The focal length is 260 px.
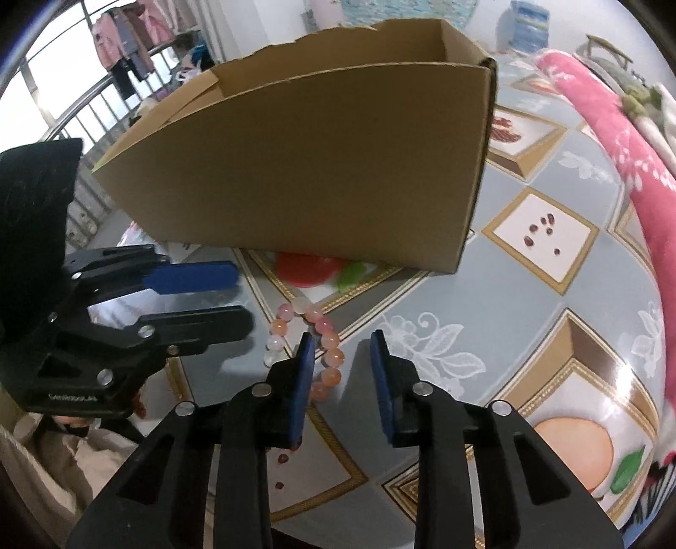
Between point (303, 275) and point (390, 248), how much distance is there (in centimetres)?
6.5

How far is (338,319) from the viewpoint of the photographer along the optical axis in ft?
0.51

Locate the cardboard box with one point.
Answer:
(321, 169)

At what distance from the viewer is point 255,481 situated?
0.04 m

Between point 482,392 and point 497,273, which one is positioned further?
point 497,273

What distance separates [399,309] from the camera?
14.8 cm

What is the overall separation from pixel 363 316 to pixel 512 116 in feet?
0.92

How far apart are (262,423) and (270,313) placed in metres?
0.10

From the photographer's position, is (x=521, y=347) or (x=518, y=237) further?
(x=518, y=237)

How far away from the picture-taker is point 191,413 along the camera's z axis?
0.06m

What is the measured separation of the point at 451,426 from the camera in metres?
0.06

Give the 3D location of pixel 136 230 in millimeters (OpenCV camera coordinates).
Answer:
(-301, -69, 288)

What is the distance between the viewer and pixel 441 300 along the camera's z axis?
0.467 feet

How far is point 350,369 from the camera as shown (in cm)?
13.8

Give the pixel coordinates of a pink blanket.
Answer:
(625, 139)

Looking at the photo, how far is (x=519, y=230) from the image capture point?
145 millimetres

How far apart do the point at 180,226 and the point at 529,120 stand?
37.1 centimetres

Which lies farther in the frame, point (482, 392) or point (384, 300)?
point (384, 300)

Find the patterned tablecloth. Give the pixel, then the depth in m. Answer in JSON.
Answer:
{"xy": [528, 321], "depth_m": 0.118}

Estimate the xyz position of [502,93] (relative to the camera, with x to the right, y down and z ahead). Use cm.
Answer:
(21.8, -25.2, 23.7)
